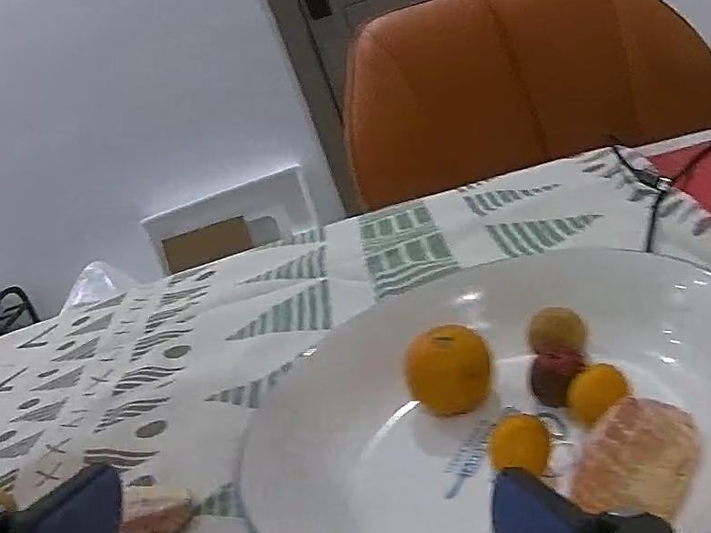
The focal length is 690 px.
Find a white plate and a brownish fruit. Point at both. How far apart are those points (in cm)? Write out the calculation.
White plate: pixel (367, 496), depth ≈ 25.2 cm
Brownish fruit: pixel (555, 368), depth ≈ 25.3 cm
Difference across the image ≈ 8.8 cm
Depth difference = 25.3 − 25.2 = 0.1 cm
Total distance = √(difference across the image² + depth difference²) = √(8.8² + 0.1²) = 8.8 cm
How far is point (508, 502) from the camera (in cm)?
11.7
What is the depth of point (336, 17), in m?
1.565
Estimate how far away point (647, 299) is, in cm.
25.9
